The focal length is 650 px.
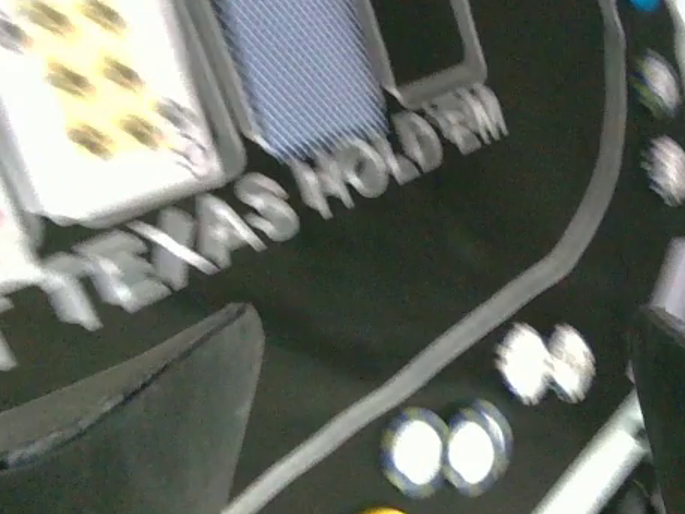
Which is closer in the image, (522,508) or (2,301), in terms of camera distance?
(2,301)

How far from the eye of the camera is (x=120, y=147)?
0.246 m

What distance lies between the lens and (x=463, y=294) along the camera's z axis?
34.4 cm

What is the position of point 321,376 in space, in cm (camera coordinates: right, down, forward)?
(-0.8, 5.3, 29.2)

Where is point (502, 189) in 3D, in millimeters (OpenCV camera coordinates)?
(93, -39, 363)

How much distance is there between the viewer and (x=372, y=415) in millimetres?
308

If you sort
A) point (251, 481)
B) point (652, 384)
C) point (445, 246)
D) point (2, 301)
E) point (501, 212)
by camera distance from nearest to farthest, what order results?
point (652, 384)
point (2, 301)
point (251, 481)
point (445, 246)
point (501, 212)

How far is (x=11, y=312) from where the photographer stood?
0.745ft

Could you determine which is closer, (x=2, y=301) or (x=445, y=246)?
(x=2, y=301)

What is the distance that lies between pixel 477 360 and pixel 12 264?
0.223m

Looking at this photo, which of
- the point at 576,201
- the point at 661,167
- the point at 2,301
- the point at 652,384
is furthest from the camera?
the point at 661,167

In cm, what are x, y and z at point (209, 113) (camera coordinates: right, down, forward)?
(-5.1, -5.7, 26.5)

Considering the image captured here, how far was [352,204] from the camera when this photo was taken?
0.996ft

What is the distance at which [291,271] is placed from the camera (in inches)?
11.21

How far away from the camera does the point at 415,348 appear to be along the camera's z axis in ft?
1.062

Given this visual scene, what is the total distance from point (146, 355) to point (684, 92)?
51.1 cm

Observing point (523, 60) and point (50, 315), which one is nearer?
point (50, 315)

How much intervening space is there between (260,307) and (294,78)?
0.101 meters

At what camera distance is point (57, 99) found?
9.25 inches

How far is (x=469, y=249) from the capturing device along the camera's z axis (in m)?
0.347

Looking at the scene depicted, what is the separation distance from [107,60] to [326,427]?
0.172 metres

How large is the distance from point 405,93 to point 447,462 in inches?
7.45

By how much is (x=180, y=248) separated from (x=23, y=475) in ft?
0.616
